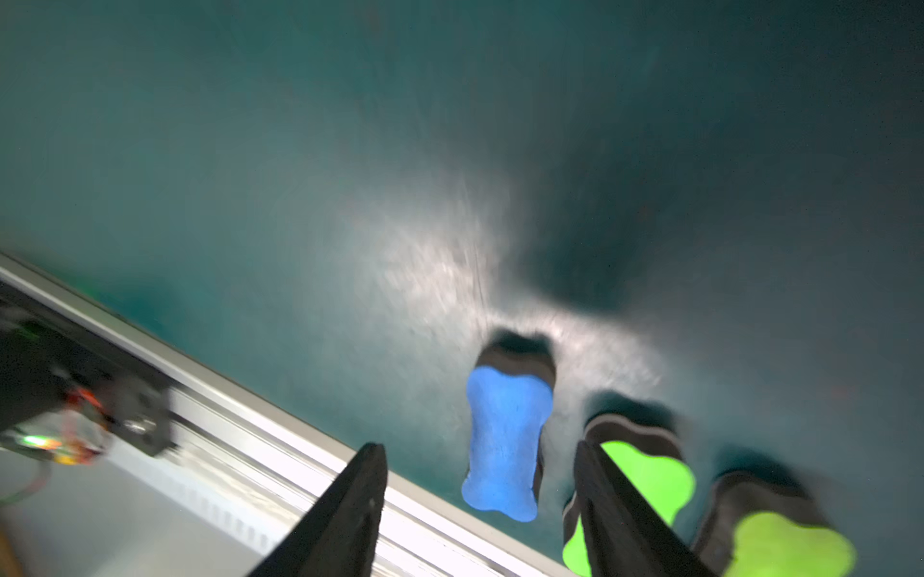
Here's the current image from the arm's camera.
Q: For the blue eraser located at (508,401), what's the left/right correction for the gripper (centimeters)? Tell me briefly.
A: 1.1 centimetres to the right.
Q: Tell me the along-axis distance from the gripper's tips to the blue eraser. (Unit: centimeters) Tell me briefly.
A: Close to 3.7 centimetres.
